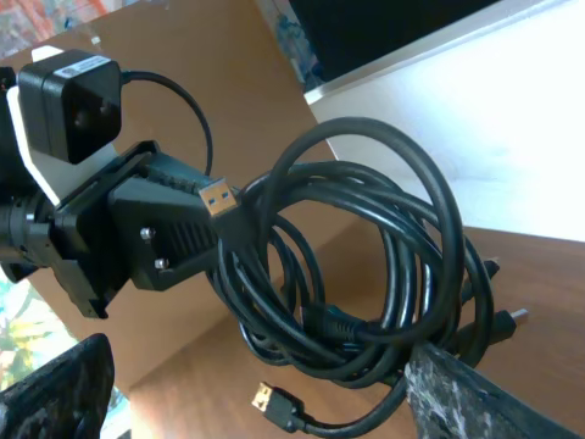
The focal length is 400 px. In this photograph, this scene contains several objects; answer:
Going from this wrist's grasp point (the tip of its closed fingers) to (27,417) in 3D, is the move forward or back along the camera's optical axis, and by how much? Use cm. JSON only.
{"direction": "back", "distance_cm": 3.6}

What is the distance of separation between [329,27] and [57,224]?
3.265 ft

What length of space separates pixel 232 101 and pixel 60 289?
616 millimetres

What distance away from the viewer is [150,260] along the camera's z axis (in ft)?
0.70

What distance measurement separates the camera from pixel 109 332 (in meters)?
0.94

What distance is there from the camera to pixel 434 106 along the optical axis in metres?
0.76

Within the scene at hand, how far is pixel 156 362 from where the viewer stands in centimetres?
99.3

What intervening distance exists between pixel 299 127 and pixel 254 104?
14.5cm

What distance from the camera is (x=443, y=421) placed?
82mm

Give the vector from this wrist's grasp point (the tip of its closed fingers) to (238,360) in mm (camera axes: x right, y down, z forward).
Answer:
(-111, 269, 752)

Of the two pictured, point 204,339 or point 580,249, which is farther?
point 204,339

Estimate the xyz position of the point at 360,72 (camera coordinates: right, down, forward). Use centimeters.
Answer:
(15.2, -33.5, 91.1)

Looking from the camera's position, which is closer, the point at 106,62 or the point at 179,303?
the point at 106,62

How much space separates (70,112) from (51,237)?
0.197ft

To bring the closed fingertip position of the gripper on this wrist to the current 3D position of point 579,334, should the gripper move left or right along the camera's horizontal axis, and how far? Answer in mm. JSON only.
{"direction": "right", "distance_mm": 366}

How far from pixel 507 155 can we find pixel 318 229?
56.4 centimetres

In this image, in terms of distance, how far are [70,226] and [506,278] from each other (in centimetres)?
67.7

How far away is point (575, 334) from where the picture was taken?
52.4cm

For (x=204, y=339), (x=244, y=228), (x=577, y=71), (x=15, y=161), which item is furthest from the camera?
(x=204, y=339)

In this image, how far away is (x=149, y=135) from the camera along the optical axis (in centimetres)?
93.0

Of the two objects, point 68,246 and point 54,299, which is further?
point 54,299

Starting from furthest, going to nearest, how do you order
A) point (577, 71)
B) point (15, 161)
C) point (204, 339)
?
point (204, 339)
point (577, 71)
point (15, 161)

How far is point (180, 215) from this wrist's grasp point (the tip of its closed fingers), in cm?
11.9

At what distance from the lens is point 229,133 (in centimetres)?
101.2

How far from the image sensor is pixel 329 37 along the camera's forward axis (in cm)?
103.6

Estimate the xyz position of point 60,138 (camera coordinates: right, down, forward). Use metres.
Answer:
(-0.104, -0.036, 0.169)

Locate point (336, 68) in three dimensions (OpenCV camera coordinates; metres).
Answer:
(0.118, -0.405, 1.072)
